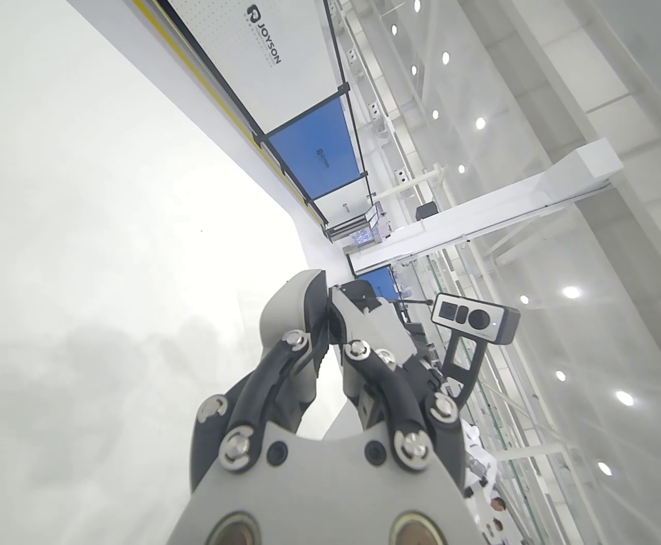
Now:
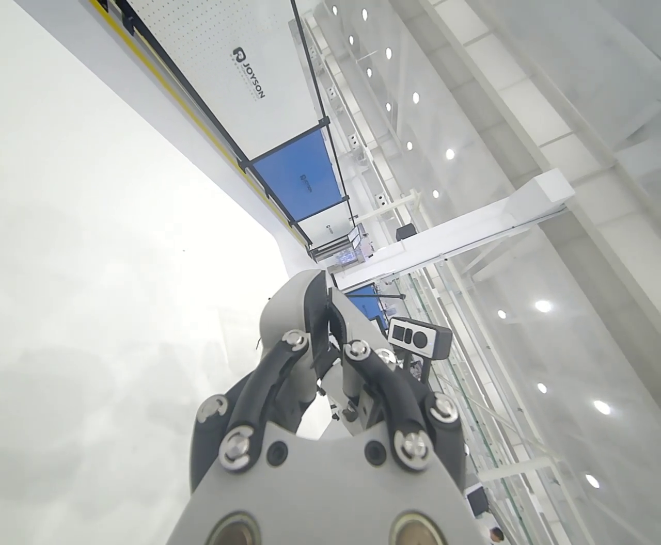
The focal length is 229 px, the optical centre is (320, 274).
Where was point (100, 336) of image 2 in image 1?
[121, 319]
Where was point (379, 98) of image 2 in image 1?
[404, 60]
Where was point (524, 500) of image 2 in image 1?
[530, 481]
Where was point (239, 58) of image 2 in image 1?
[254, 17]
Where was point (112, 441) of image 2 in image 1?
[138, 421]
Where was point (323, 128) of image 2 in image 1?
[342, 96]
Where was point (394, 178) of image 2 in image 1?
[416, 152]
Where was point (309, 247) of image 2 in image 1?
[324, 227]
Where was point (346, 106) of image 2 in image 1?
[367, 70]
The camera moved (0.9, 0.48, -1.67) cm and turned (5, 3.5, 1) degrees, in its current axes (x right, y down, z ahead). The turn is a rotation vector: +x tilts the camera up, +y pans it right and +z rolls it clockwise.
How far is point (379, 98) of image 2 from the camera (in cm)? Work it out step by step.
Same point in image 1: (404, 60)
Lens distortion: small
With the camera's turn undone = (404, 60) rotated by (-5, -3.5, -1) degrees = (380, 97)
Shift in x = 380 - 379 = 1 px, too small to triangulate
Estimated depth ≈ 480.7 cm
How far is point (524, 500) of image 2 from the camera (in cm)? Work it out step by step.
Same point in image 1: (530, 481)
Lens distortion: small
With the camera's turn undone = (530, 481) rotated by (-5, -3.5, -1) degrees = (526, 503)
Shift in y = 503 - 500 = 3 px, too small to triangulate
Estimated depth ≈ 390.3 cm
